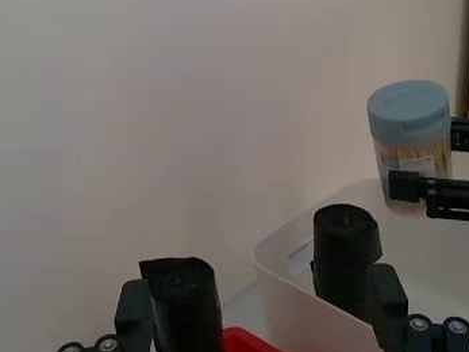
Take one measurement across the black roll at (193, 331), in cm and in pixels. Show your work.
True size ~ 4.1 cm
Edges: (160, 339), (221, 325)
Size in pixels = sqrt((221 - 160)**2 + (339 - 325)**2) = 63 px
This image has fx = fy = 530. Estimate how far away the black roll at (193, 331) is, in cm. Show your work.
Depth = focal length * true size / size in pixels = 530 * 4.1 / 63 = 34.5 cm
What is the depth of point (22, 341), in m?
0.398
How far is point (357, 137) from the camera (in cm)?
69.6
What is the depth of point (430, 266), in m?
0.540
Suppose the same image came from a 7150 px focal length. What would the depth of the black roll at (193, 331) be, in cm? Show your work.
Depth = focal length * true size / size in pixels = 7150 * 4.1 / 63 = 465.3 cm
